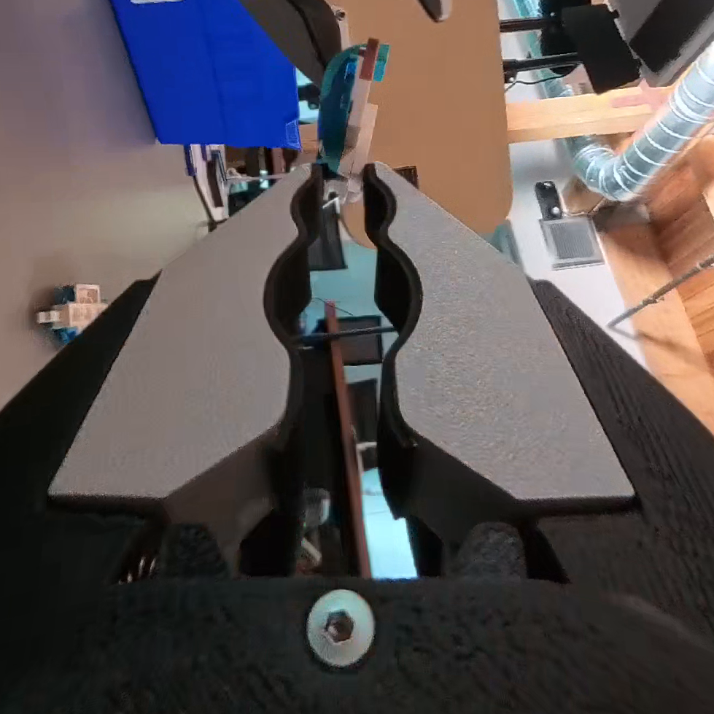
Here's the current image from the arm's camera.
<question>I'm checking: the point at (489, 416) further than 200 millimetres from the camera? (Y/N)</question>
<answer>N</answer>
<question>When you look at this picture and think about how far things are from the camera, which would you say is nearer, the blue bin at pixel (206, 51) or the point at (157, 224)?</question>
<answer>the blue bin at pixel (206, 51)</answer>
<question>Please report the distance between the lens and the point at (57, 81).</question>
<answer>roughly 221 millimetres</answer>
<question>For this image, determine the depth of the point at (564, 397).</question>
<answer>roughly 79 millimetres</answer>
